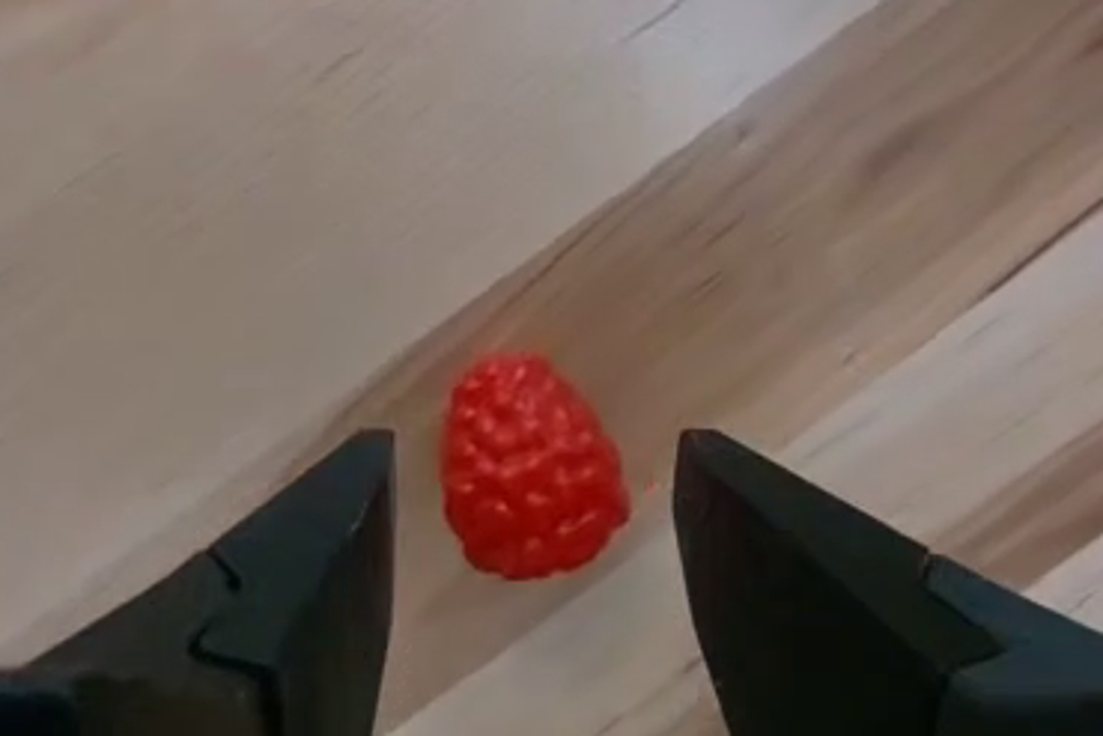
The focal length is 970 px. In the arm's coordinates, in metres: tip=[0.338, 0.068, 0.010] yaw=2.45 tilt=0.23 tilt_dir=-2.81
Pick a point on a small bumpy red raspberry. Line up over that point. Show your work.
Small bumpy red raspberry: pixel (529, 454)
Spot straight below the gripper: (542, 460)
Gap right in the image ≈ -0.001 m
Gap up in the image ≈ 0.000 m
Image right, in the arm's axes = (cos(yaw), sin(yaw)) = (cos(2.45), sin(2.45)) = (-0.770, 0.638)
Image up, in the arm's axes = (-sin(yaw), cos(yaw)) = (-0.638, -0.770)
Move = gap right × image right + gap up × image up = -0.001 × (-0.770, 0.638) + 0.000 × (-0.638, -0.770) = (0.001, -0.001) m
Target = tip + move = (0.338, 0.068) + (0.001, -0.001) = (0.339, 0.067) m
Length of the move = √(0.001² + (-0.001)²) = 0.001 m
Already lined up (within 0.02 m)? 0.001 < 0.02, so yes
